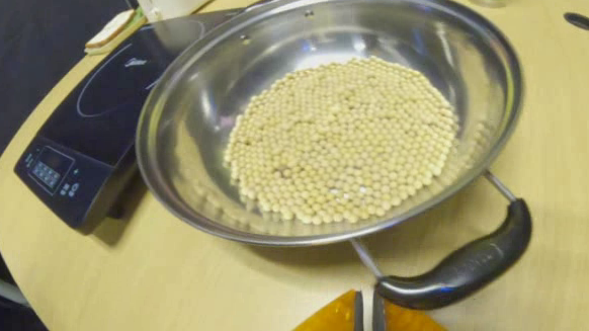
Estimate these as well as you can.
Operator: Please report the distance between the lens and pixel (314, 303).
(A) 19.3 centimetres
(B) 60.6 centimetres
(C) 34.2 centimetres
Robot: A
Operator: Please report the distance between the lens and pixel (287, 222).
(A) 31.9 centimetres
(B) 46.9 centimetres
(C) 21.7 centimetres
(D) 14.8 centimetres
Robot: C
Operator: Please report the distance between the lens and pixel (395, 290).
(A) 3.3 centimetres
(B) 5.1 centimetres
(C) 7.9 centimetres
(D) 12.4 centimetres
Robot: D
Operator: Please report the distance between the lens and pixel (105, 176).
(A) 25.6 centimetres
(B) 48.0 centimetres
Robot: A
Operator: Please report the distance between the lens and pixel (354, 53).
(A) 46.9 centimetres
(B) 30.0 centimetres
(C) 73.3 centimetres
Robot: B
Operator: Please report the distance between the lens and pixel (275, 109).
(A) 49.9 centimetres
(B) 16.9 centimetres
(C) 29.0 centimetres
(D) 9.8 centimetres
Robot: C
